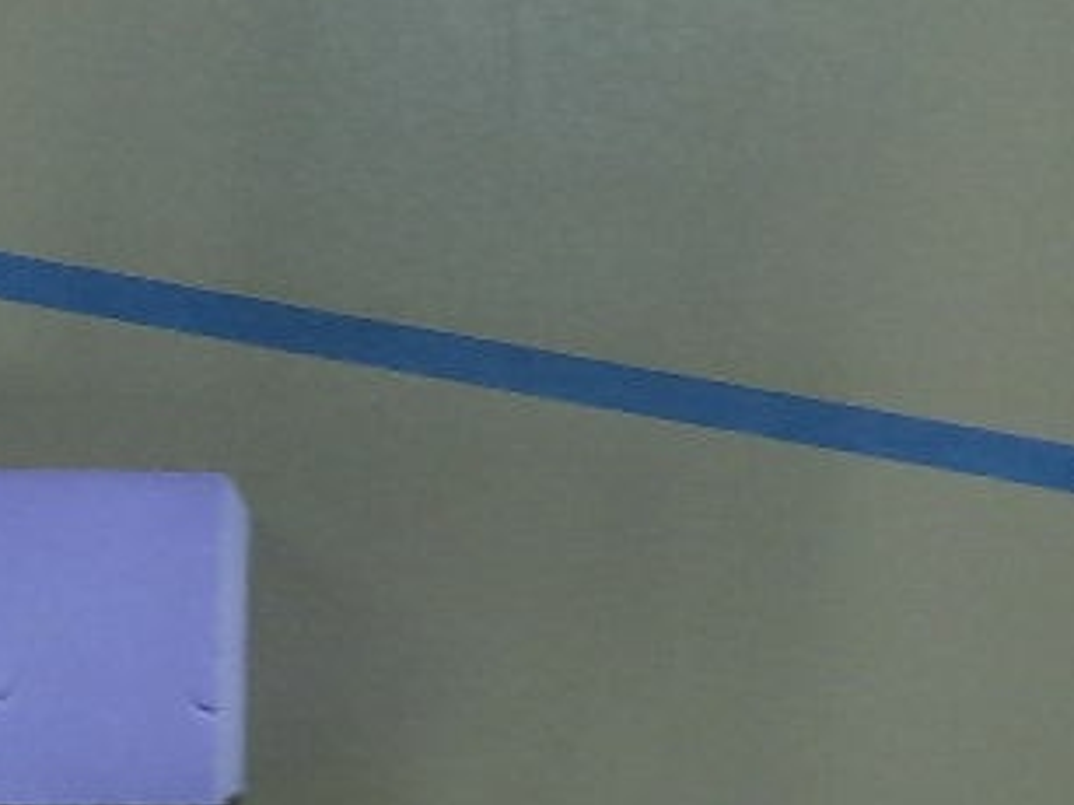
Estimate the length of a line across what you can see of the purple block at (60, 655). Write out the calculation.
True span ≈ 5.9 cm
Edges: (58, 802), (63, 470)
Apparent span = √((63 - 58)² + (802 - 470)²) = 332 px
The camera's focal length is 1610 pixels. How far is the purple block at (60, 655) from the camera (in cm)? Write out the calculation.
Depth = focal length · true span / apparent span = 1610 · 5.9 / 332 = 28.6 cm
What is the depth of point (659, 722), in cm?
34.7
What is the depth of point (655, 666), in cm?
34.8
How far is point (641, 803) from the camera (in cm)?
34.7
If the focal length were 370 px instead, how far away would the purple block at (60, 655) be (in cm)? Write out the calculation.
Depth = focal length · true span / apparent span = 370 · 5.9 / 332 = 6.6 cm
